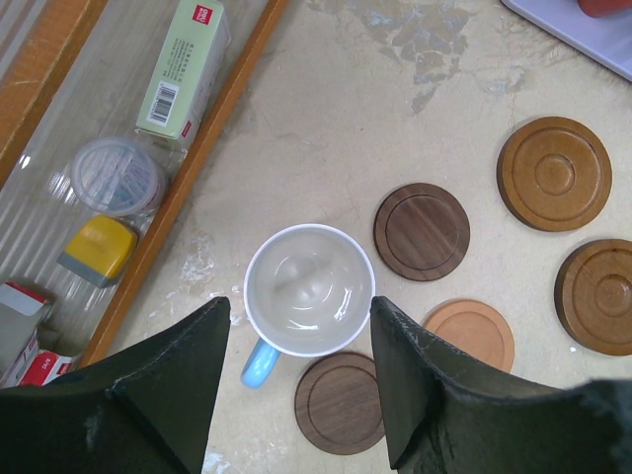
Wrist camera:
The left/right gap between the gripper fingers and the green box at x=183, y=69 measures 9.5 centimetres to the left.
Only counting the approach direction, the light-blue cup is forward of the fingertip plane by 11.2 centimetres.
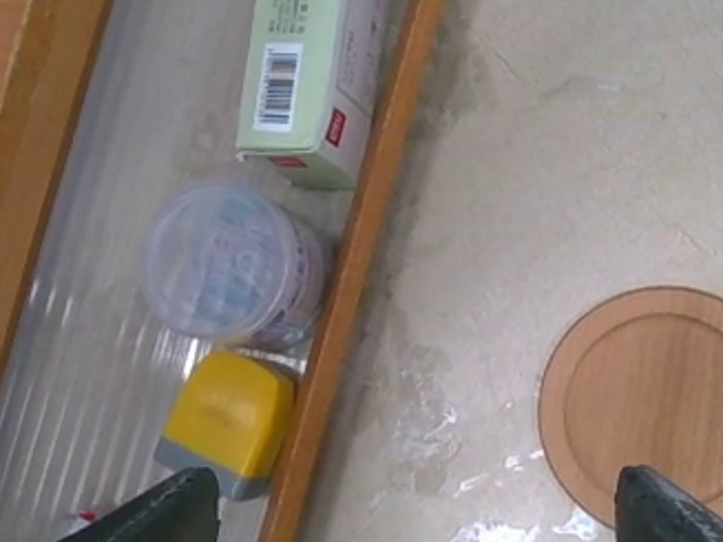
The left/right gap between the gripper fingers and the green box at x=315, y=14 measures 4.3 centimetres to the left.
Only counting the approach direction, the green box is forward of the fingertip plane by 21.2 centimetres.
